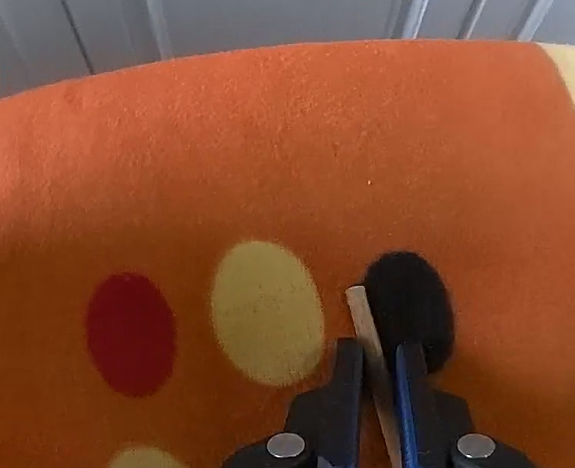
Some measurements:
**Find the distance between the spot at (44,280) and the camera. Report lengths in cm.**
13.6 cm

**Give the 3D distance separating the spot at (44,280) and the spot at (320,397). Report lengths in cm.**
9.5 cm

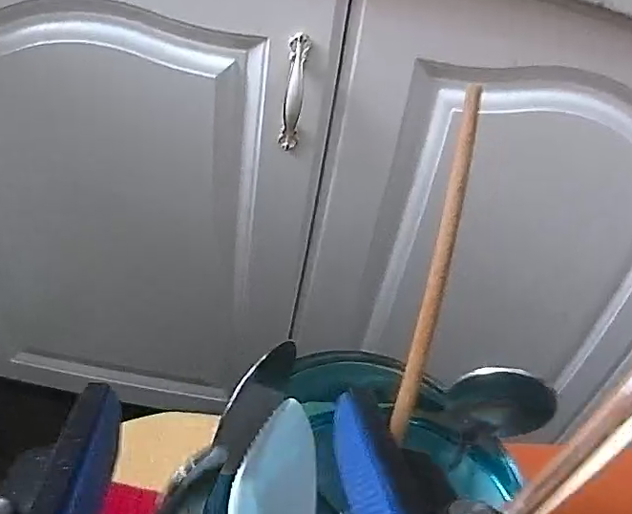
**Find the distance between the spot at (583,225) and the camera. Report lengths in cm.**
57.3 cm

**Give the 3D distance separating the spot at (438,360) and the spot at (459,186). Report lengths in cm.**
57.0 cm

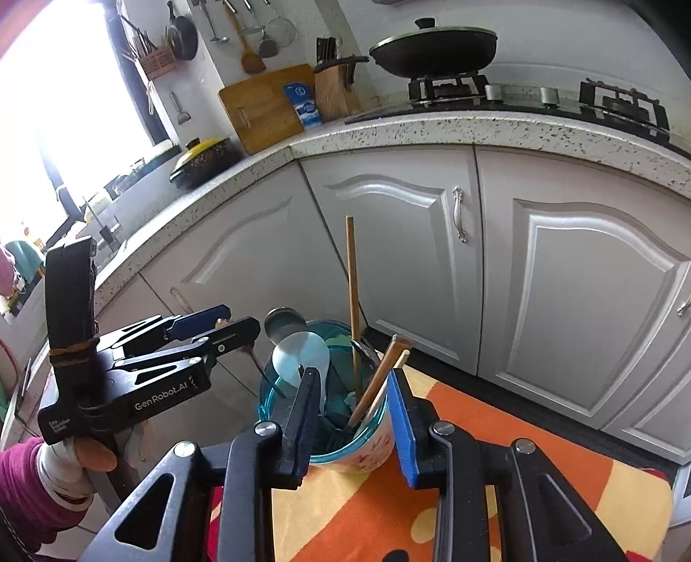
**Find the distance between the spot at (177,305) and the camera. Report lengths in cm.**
53.2 cm

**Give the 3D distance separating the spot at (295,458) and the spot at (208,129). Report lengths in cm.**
120.2 cm

